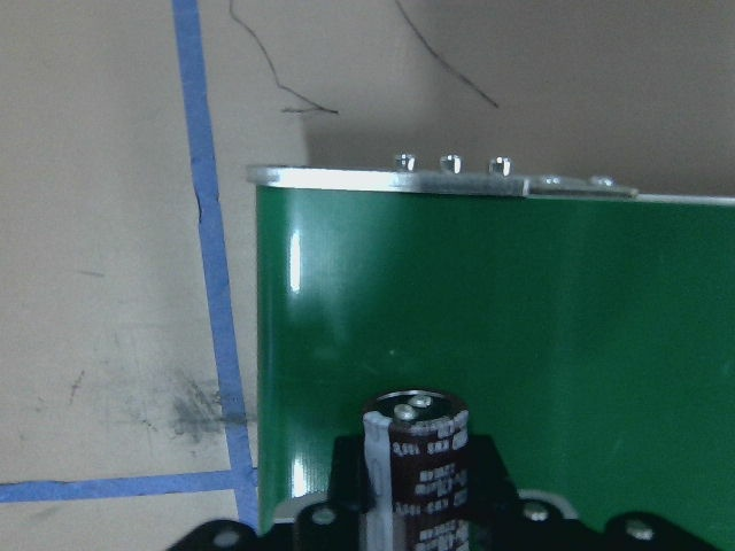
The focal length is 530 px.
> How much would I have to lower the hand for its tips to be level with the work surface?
Approx. 8.2 cm
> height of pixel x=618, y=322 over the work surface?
Approx. 7.0 cm
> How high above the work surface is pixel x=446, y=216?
Approx. 7.3 cm
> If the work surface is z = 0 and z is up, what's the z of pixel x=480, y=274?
Approx. 7.2 cm
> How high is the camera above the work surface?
Approx. 22.6 cm
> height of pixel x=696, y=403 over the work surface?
Approx. 6.9 cm
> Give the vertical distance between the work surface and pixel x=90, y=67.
Approx. 0.0 cm
